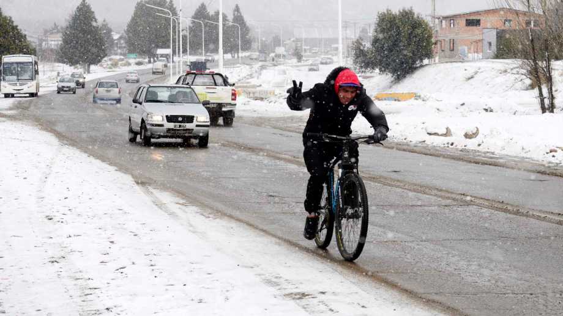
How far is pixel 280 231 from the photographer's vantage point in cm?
881

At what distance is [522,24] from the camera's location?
1049 inches

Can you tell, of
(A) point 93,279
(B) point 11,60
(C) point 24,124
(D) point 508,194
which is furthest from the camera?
(B) point 11,60

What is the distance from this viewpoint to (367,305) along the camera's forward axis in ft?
18.5

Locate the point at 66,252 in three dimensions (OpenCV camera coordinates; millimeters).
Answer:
(-1932, 852, 7184)

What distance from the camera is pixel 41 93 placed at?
66.8 meters

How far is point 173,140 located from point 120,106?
82.5 ft

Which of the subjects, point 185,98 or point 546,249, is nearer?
point 546,249

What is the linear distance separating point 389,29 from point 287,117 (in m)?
38.6

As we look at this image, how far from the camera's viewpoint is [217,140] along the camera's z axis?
2225 centimetres

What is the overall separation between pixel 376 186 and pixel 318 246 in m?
5.03

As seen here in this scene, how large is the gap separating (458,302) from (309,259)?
5.81 feet

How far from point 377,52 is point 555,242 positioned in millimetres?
63335

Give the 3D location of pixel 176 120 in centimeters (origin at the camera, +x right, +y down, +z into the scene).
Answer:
(-260, -94, 1980)

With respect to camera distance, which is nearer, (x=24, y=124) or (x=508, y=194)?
(x=508, y=194)

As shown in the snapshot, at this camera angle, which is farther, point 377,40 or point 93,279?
point 377,40

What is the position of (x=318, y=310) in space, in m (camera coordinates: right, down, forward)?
(0.25, 1.04, 5.45)

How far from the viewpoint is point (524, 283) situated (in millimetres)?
6484

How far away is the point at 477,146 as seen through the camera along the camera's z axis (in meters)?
19.9

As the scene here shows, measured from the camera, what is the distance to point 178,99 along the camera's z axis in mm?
21203

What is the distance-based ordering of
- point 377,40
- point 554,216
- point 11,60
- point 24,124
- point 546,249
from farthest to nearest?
1. point 377,40
2. point 11,60
3. point 24,124
4. point 554,216
5. point 546,249

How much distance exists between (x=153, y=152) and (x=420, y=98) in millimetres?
27187

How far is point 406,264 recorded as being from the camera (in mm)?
7191
